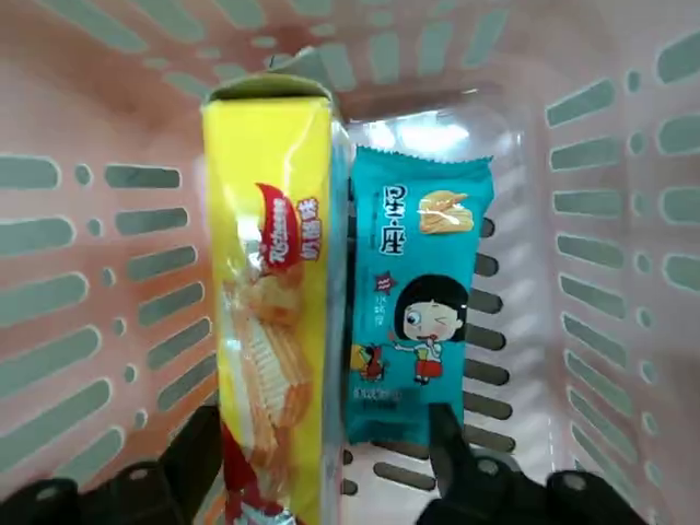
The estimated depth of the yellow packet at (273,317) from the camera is 10.7 cm.
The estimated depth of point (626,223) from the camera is 12.6 cm.
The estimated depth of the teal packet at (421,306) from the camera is 16.6 cm.
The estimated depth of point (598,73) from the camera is 12.6 cm.
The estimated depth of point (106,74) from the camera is 12.2 cm.
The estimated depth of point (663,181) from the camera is 10.7 cm.
